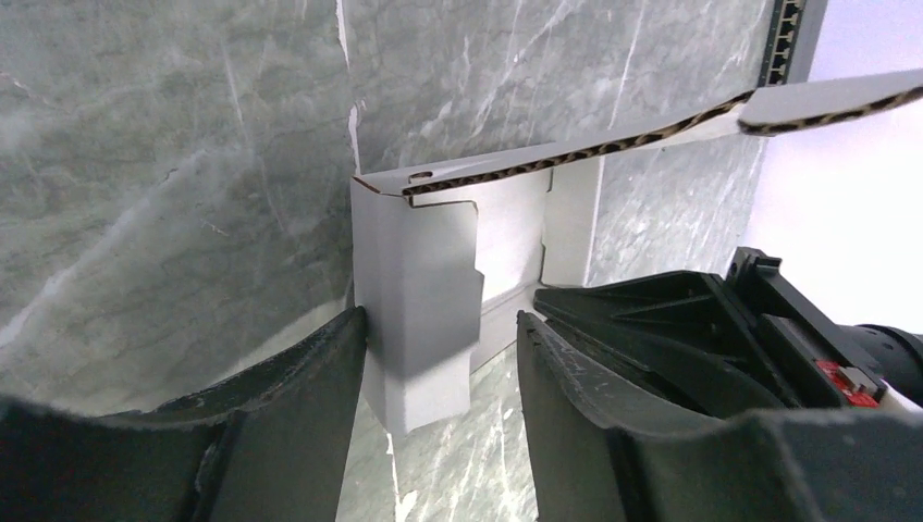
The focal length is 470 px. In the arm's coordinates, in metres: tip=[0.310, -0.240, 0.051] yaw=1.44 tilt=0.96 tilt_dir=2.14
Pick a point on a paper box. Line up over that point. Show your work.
Paper box: at (463, 269)
Going straight down, the gripper lands at: (441, 318)
Offset right in the picture ≈ 0.006 m
Offset up in the picture ≈ 0.016 m
Picture right, in the arm's axes = (cos(yaw), sin(yaw)) = (cos(1.44), sin(1.44)) = (0.130, 0.991)
Picture up, in the arm's axes = (-sin(yaw), cos(yaw)) = (-0.991, 0.130)
Move = offset right · picture right + offset up · picture up = 0.006 · (0.130, 0.991) + 0.016 · (-0.991, 0.130) = (-0.015, 0.008) m
New position = tip + move = (0.310, -0.240) + (-0.015, 0.008) = (0.295, -0.232) m
Length of the move = √((-0.015)² + 0.008²) = 0.017 m
Lined up before the move (within 0.02 m)? 0.017 < 0.02, so yes
